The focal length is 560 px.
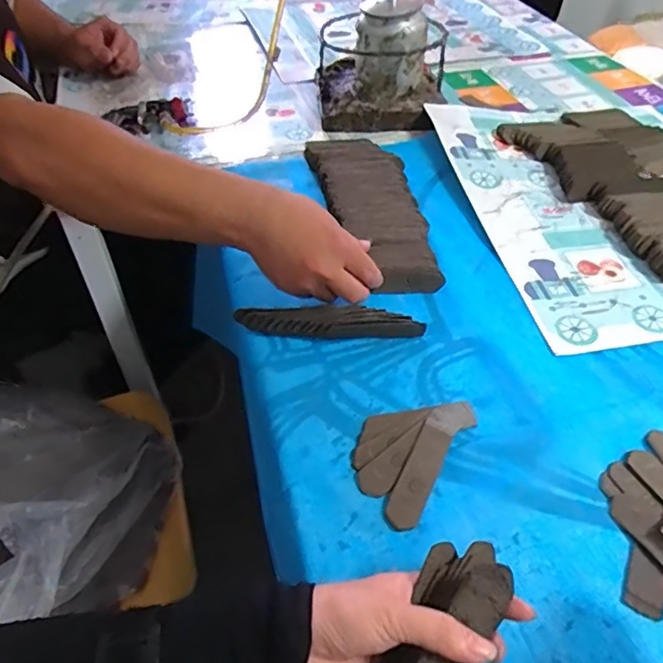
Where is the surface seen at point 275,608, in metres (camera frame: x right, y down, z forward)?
(-0.032, 0.158, 0.321)

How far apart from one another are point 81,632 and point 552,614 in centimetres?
30.3

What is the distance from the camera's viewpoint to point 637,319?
560 millimetres

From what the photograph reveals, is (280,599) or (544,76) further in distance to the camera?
(544,76)

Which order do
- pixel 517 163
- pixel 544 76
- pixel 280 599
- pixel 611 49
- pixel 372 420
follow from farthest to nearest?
1. pixel 611 49
2. pixel 544 76
3. pixel 517 163
4. pixel 372 420
5. pixel 280 599

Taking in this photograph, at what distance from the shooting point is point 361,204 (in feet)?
2.10

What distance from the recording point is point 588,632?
37.0cm

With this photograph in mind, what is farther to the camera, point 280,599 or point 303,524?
point 303,524

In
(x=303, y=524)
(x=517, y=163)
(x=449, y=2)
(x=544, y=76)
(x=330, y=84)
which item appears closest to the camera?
(x=303, y=524)

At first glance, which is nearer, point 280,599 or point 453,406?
point 280,599

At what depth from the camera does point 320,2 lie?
1.13 m

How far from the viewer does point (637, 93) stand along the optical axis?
90.1 cm

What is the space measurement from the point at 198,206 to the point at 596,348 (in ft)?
1.32

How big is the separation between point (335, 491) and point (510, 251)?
348mm

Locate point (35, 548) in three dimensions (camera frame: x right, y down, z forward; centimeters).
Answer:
(-32.7, 23.9, 61.7)

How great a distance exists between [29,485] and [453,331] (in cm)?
59.9

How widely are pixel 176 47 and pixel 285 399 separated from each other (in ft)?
2.64

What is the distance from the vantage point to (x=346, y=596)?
31.9cm

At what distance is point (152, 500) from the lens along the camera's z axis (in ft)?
2.46

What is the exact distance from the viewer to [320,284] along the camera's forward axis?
51.8 centimetres

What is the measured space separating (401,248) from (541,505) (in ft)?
0.97

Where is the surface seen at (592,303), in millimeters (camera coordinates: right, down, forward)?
(270, -29, 574)

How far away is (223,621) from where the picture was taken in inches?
12.60
